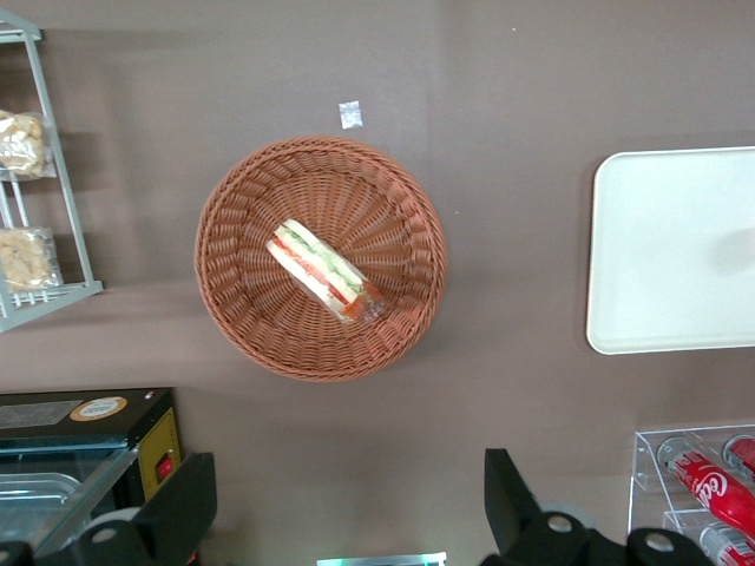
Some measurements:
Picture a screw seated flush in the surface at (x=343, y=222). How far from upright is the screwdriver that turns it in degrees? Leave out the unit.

0

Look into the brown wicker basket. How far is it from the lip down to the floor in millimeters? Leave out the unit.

47

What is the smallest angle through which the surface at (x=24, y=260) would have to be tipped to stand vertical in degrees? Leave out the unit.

83

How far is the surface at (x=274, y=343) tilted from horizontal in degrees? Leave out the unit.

58

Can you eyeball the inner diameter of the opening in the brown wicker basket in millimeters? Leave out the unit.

274

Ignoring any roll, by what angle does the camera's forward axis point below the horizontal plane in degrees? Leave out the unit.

78

